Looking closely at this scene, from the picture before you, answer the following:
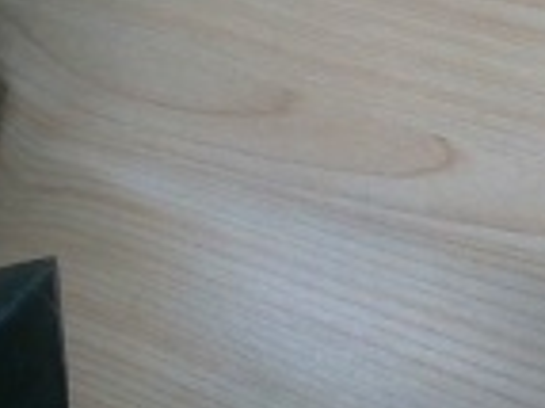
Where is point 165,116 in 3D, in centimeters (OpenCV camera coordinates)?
(-2.6, -2.1, 20.6)

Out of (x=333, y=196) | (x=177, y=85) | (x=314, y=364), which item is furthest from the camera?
(x=177, y=85)

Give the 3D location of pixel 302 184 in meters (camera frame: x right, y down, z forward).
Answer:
(0.007, -0.004, 0.186)

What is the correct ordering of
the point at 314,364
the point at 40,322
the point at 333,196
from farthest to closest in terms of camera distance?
the point at 333,196, the point at 314,364, the point at 40,322

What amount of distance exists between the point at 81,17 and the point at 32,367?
163 millimetres

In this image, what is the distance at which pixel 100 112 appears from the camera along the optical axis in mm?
211

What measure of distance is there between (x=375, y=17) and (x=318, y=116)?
3.5cm

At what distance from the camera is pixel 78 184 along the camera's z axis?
0.20 m

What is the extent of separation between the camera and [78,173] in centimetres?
20.0

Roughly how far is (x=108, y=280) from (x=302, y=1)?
0.09 meters

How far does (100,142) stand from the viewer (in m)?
0.20

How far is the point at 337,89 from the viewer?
0.20 m

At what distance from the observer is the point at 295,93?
202mm

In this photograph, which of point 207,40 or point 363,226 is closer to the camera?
point 363,226

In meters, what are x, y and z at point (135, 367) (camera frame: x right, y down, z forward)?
(-0.028, 0.033, 0.167)

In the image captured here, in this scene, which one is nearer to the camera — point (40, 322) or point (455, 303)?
point (40, 322)

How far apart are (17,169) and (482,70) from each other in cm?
11.4

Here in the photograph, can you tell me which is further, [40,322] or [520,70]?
[520,70]

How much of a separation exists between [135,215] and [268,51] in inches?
2.19

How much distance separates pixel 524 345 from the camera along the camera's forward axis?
0.504 feet

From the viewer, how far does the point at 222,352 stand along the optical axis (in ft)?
0.54

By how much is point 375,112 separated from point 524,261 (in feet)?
0.17

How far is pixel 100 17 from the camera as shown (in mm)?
232
